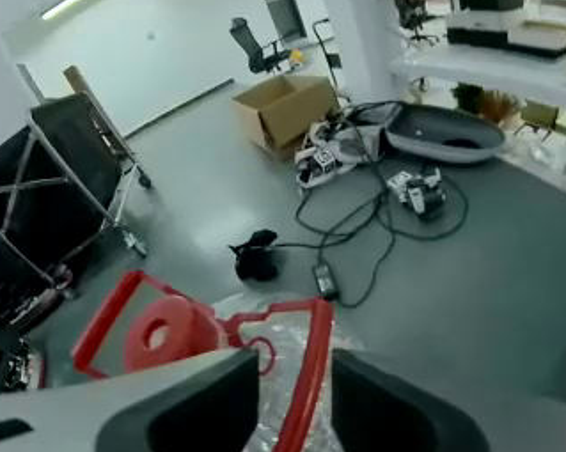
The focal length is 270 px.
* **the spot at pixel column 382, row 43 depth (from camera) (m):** 1.025
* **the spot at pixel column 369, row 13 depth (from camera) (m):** 0.941
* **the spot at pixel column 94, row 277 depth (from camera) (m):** 1.249
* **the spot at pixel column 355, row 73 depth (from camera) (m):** 1.191
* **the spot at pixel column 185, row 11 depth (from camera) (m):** 3.441
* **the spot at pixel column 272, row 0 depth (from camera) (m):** 5.221
